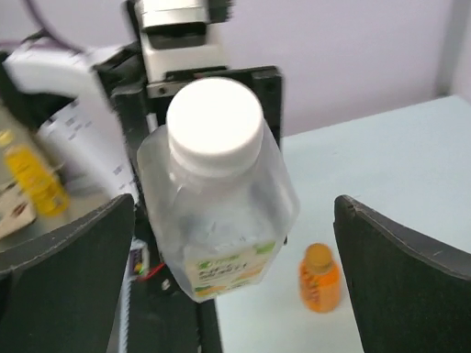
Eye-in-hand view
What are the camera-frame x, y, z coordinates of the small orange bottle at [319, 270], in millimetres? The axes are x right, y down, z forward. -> (116, 154, 501)
